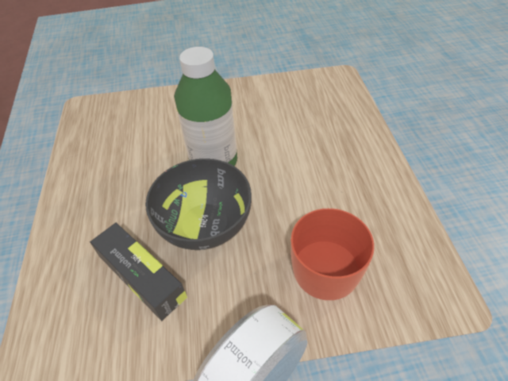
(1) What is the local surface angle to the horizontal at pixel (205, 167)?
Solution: roughly 81 deg
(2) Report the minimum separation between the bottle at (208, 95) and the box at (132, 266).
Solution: roughly 4.1 inches
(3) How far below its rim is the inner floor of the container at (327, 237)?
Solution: roughly 1.8 inches
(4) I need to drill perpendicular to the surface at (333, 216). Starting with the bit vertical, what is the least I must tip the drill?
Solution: roughly 88 deg
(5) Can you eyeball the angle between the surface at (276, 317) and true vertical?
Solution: roughly 45 deg
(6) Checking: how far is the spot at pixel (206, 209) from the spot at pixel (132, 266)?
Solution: roughly 3.9 inches
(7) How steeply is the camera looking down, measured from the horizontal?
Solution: roughly 50 deg
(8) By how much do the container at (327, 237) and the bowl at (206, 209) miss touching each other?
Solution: roughly 1.8 inches
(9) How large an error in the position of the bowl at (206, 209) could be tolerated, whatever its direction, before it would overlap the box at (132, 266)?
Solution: roughly 0.7 inches
